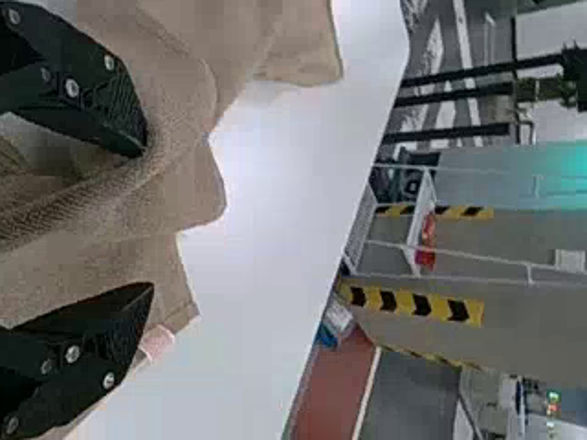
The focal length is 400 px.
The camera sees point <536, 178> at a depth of 2.13 m.
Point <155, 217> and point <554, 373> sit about 2.62 m from each other.
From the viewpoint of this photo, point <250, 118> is 0.45 m away.
